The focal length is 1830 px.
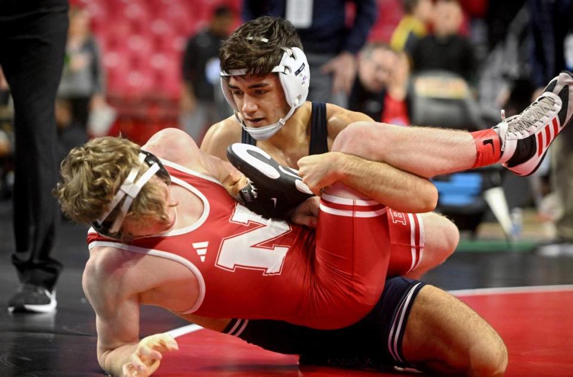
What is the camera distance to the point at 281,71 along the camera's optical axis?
6641 millimetres

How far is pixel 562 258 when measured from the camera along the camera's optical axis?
43.8 feet

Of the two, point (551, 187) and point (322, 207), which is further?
point (551, 187)

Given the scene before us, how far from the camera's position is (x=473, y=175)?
15242 mm

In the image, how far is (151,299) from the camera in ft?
18.5

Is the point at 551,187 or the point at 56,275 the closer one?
the point at 56,275

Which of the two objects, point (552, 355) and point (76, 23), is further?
point (76, 23)

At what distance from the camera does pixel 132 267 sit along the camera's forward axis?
543 centimetres

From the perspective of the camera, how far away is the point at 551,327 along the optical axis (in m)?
7.69

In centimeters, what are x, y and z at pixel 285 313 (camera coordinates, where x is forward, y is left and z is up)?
(589, 0, -40)

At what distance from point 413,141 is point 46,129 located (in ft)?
9.73

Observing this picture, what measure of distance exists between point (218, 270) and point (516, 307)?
3.48 m

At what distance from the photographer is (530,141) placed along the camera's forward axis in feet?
20.7

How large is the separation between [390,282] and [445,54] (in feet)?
39.5

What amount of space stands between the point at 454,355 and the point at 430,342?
0.42 ft

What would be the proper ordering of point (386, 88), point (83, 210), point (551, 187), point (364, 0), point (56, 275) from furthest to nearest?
point (551, 187), point (386, 88), point (364, 0), point (56, 275), point (83, 210)

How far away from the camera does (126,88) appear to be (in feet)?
78.8

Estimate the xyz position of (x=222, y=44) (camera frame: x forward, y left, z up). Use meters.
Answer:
(6.83, 0.24, 0.54)

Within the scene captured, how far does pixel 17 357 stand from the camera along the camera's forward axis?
6203mm

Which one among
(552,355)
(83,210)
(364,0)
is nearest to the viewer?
(83,210)

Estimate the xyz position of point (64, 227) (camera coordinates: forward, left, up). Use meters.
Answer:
(16.84, 2.05, -0.36)

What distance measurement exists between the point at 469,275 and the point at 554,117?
15.2ft

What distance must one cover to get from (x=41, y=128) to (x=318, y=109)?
1.71 meters
